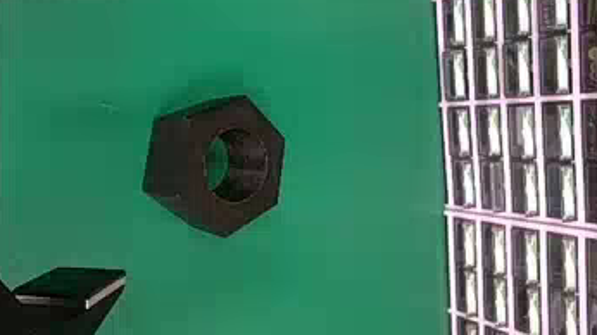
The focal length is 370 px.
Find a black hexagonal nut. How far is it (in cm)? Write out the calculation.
Pixel: (218, 209)
Endpoints: (148, 156), (280, 172)
Apparent size = sqrt((280 - 148)^2 + (172 - 156)^2) = 133 px
Real size ≈ 9.2 cm
Depth = focal length * real size / apparent size = 370 * 9.2 / 133 = 25.6 cm
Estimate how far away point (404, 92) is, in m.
0.502
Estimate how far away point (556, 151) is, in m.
0.470
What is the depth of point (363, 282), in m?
0.434
